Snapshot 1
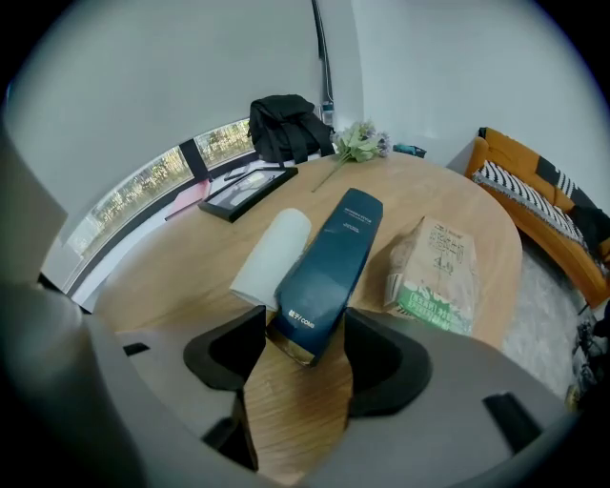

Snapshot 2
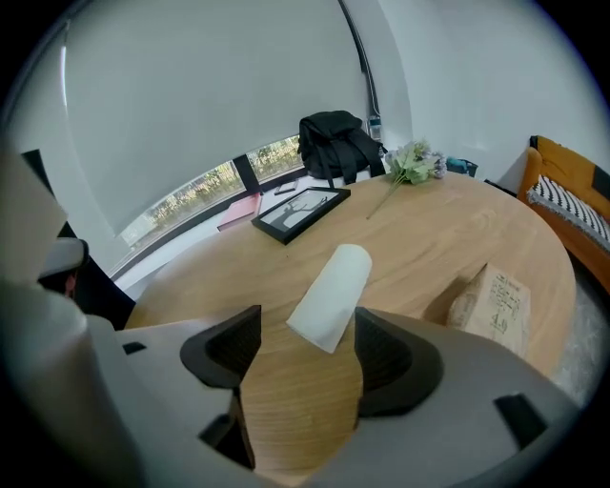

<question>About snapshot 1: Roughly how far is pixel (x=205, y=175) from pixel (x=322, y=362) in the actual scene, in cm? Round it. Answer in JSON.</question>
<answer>{"result_cm": 82}</answer>
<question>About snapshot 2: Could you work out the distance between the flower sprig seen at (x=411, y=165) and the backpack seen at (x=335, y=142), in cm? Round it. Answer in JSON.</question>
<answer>{"result_cm": 43}</answer>
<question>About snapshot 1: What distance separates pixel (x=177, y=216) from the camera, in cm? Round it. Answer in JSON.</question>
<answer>{"result_cm": 29}</answer>
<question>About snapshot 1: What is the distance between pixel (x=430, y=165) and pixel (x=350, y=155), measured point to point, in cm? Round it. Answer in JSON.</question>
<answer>{"result_cm": 23}</answer>
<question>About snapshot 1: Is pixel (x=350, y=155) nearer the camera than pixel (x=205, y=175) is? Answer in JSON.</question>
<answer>{"result": true}</answer>
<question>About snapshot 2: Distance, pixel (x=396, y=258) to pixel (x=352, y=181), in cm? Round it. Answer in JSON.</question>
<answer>{"result_cm": 53}</answer>
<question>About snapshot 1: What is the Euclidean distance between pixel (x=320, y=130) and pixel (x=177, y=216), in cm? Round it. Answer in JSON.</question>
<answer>{"result_cm": 68}</answer>
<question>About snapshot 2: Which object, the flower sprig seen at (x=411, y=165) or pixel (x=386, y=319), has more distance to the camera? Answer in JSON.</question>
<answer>{"result": "flower sprig seen at (x=411, y=165)"}</answer>
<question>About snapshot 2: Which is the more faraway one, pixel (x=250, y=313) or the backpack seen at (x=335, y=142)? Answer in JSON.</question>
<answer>{"result": "backpack seen at (x=335, y=142)"}</answer>
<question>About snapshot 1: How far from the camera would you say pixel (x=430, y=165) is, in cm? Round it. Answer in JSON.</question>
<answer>{"result_cm": 29}</answer>
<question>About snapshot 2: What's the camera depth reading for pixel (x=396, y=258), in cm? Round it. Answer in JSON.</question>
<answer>{"result_cm": 16}</answer>
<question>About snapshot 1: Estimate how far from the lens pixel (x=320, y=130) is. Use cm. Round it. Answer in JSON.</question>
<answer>{"result_cm": 59}</answer>
